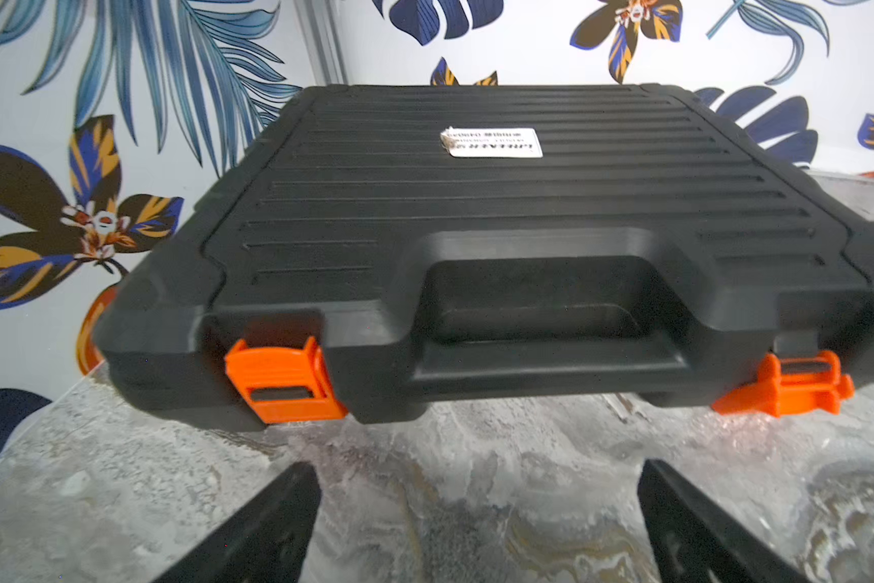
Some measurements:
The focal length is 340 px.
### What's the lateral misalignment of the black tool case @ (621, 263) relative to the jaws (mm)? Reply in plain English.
The sideways correction needed to align the end effector with the black tool case @ (621, 263) is 68 millimetres right.

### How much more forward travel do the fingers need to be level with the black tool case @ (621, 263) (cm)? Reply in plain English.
The fingertips would draw even with the black tool case @ (621, 263) after a forward move of 9 centimetres.

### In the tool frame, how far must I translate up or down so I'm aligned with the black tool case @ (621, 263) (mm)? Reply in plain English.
The up/down move of the end effector in its own frame that lines it up with the black tool case @ (621, 263) is 25 millimetres up.

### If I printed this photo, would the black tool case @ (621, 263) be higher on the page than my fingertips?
Yes.

